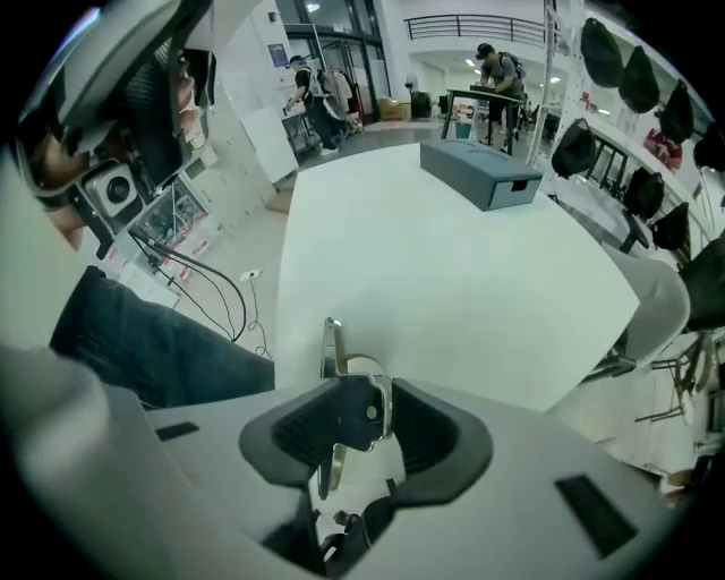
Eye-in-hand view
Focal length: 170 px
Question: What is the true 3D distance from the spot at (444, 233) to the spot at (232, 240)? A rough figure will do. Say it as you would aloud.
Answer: one hundred one inches

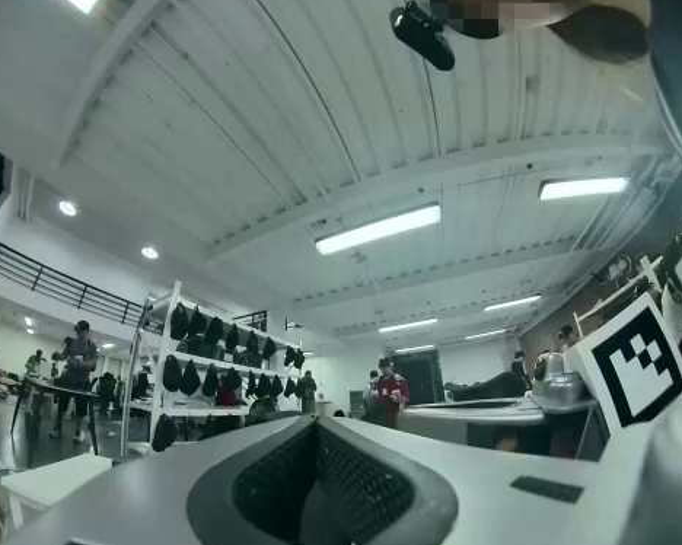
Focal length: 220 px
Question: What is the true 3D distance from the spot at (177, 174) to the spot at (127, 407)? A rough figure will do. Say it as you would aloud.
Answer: eighty-three inches

